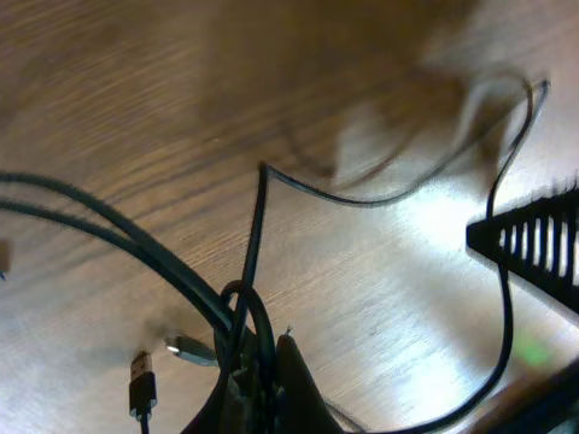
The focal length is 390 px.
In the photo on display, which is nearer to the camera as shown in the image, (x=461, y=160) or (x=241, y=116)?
(x=241, y=116)

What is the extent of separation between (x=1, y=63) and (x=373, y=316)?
239 millimetres

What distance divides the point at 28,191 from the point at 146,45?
0.08 m

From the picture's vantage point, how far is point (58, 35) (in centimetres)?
14.9

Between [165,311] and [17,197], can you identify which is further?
[165,311]

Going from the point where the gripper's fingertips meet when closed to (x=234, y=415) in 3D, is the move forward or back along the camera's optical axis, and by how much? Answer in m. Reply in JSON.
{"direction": "back", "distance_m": 0.036}

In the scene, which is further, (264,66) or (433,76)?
(433,76)

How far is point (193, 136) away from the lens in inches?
7.12

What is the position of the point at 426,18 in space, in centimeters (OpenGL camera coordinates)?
(7.0, 10.2, -20.2)

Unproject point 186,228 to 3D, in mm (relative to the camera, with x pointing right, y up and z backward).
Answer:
(-52, -6, -195)

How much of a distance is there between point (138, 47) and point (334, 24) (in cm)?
9.1

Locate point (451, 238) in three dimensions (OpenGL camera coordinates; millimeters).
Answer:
(108, -14, -263)

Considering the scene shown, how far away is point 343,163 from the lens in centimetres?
21.4

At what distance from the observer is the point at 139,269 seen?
194 mm

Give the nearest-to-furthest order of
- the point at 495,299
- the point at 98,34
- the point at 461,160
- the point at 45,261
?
the point at 98,34 → the point at 45,261 → the point at 461,160 → the point at 495,299

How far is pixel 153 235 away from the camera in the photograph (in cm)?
19.0

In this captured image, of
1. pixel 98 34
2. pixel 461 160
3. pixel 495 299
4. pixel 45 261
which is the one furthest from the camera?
pixel 495 299

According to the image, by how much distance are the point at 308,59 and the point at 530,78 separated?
5.74 inches

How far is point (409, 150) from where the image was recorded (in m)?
0.23

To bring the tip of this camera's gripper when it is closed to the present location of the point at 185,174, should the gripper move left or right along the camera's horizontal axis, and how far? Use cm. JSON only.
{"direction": "left", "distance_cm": 4.6}

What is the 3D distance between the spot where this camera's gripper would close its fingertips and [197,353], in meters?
0.14

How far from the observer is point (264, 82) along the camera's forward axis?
18.4 cm

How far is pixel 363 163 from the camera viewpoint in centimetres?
21.9

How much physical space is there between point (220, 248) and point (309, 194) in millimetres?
56

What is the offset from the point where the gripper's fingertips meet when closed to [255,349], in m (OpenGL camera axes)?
(-0.003, 0.006, 0.012)

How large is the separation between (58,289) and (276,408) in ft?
0.52

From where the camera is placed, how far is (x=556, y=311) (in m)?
0.34
